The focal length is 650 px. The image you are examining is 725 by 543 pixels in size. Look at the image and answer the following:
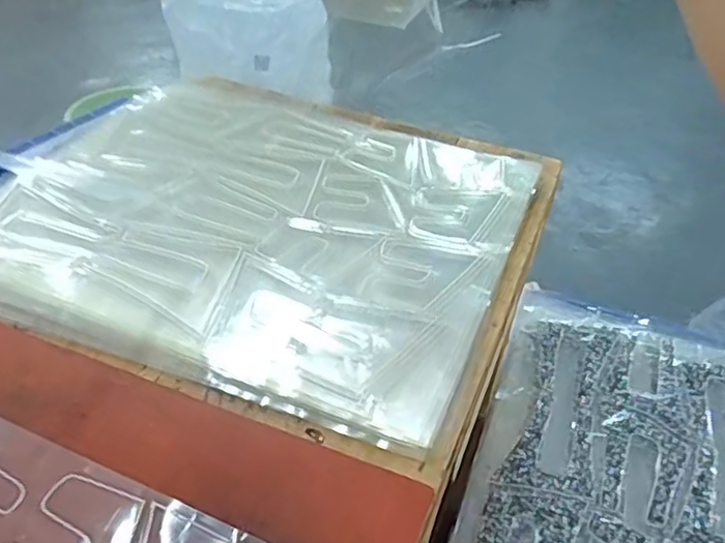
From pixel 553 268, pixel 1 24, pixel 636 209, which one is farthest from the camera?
pixel 1 24

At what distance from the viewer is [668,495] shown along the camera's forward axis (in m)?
0.738

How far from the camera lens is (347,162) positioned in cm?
79.9

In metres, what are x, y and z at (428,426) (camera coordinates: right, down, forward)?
(0.054, 0.127, 0.534)

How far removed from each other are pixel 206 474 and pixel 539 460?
43.1 cm

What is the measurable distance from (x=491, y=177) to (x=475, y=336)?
249 mm

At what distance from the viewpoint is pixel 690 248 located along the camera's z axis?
185.0cm

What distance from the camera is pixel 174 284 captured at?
63.9 cm

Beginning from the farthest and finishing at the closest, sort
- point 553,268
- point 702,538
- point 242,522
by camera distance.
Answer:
point 553,268 → point 702,538 → point 242,522

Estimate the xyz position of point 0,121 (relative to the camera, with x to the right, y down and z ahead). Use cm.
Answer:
(-131.0, -54.4, 236.6)

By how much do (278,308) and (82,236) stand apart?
24.3cm

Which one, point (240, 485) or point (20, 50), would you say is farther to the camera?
point (20, 50)

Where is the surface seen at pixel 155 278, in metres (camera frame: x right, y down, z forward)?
(-0.204, 0.007, 0.647)

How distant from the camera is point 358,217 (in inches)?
28.53

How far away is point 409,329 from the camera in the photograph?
60.7 centimetres

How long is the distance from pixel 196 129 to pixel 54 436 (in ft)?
1.506

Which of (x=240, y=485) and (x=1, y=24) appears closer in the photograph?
(x=240, y=485)

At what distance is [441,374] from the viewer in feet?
1.883

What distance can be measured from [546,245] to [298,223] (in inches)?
49.55

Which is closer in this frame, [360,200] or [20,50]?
[360,200]

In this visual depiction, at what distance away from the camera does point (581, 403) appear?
2.729 ft

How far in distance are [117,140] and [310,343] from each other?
42.3 centimetres

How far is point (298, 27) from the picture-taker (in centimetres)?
124.3
